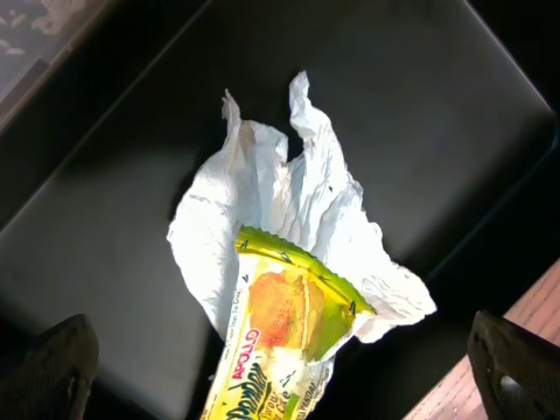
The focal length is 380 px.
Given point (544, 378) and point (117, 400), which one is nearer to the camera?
point (544, 378)

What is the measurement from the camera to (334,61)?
0.170 meters

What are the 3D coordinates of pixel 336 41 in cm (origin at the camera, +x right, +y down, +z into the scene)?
(2.5, -7.5, 16.8)

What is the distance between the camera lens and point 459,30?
176 mm

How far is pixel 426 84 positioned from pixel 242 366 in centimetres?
14.9

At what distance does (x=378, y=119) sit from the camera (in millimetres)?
177

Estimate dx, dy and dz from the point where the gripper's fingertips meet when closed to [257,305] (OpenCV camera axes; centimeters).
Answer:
(-0.7, -0.1, 4.0)

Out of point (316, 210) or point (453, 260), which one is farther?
point (453, 260)

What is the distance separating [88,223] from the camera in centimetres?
16.6

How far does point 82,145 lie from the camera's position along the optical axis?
161 mm

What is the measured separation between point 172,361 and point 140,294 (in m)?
0.037

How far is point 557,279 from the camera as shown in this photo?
0.206 m

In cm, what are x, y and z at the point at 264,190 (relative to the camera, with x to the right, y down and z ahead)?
(-0.6, -0.8, 15.6)

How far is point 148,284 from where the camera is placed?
0.175m

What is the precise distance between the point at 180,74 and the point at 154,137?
1.15 inches

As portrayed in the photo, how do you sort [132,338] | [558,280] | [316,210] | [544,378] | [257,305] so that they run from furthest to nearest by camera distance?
[558,280], [132,338], [316,210], [257,305], [544,378]

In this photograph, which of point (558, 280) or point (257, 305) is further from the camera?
point (558, 280)

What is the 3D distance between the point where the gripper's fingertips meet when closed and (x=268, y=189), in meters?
0.074

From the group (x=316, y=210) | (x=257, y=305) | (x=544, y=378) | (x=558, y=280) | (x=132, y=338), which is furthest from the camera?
(x=558, y=280)

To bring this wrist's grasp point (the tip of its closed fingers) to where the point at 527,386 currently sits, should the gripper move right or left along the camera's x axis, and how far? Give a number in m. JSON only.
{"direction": "right", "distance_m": 0.046}

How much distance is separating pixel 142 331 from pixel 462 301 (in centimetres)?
15.0

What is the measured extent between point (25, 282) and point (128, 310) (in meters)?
0.047

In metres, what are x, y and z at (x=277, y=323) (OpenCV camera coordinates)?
(-0.001, 0.043, 0.143)

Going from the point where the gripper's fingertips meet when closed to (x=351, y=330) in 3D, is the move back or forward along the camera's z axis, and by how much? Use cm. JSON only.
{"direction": "forward", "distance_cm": 3.5}

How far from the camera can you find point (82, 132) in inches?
6.19

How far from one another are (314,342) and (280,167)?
0.070 metres

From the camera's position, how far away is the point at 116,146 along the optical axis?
16.3 centimetres
